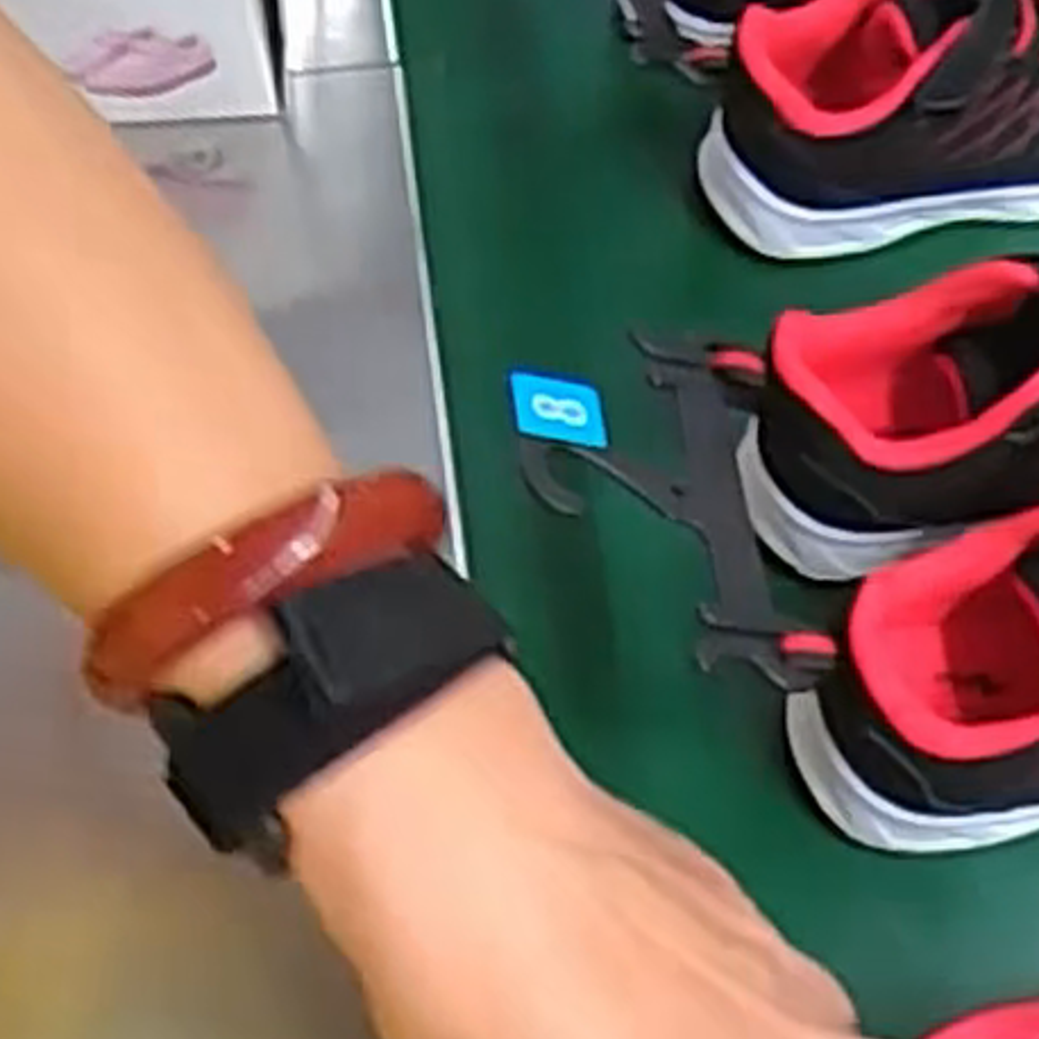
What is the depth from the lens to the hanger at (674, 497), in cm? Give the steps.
Opposite edges: (539, 437), (785, 691)
Actual size across the view ~ 8.5 cm
Apparent size = sqrt((785 - 539)**2 + (691 - 437)**2) = 354 px
Focal length ~ 1680 px
Distance = focal length * actual size / apparent size = 1680 * 8.5 / 354 = 40.3 cm
